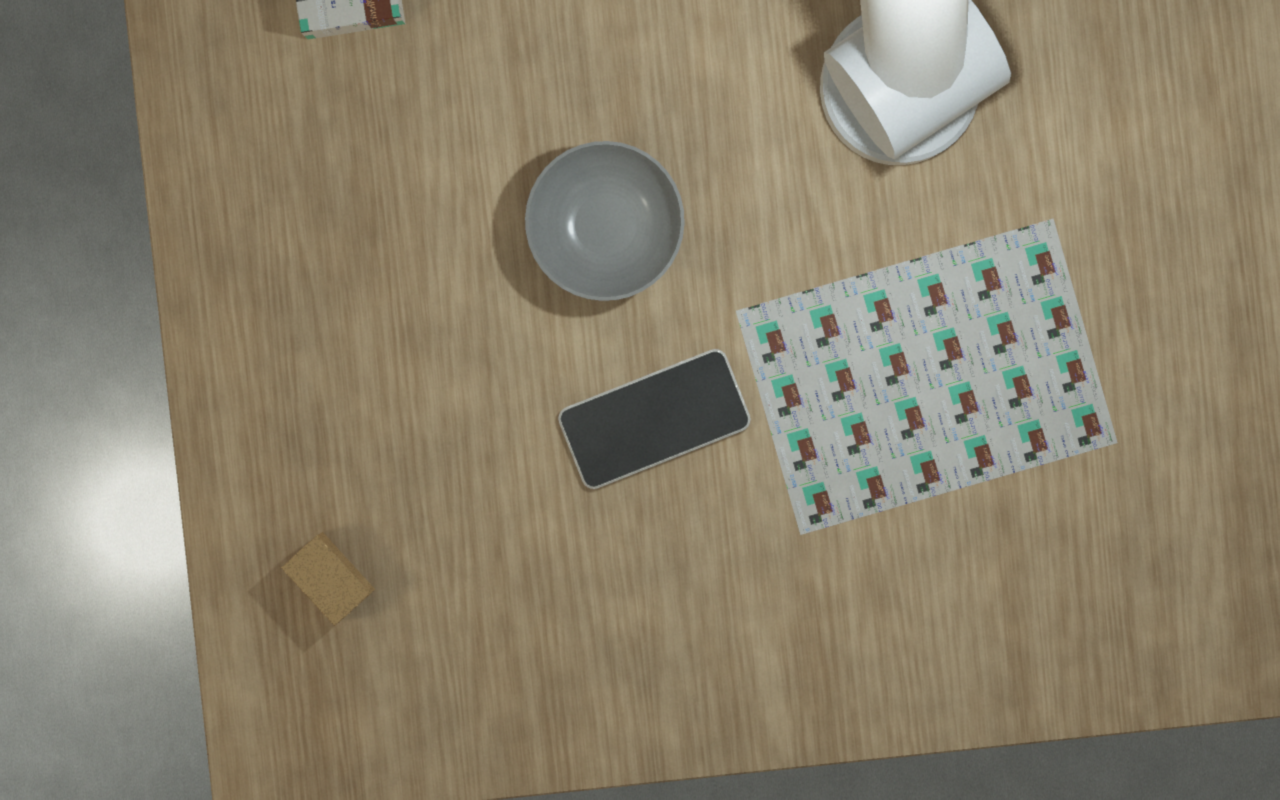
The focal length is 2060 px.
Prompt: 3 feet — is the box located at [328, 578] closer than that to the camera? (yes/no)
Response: no

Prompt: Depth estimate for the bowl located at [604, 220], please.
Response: approximately 6.1 feet

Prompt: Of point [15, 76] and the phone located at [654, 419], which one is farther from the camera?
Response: point [15, 76]

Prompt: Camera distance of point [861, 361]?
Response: approximately 6.1 feet

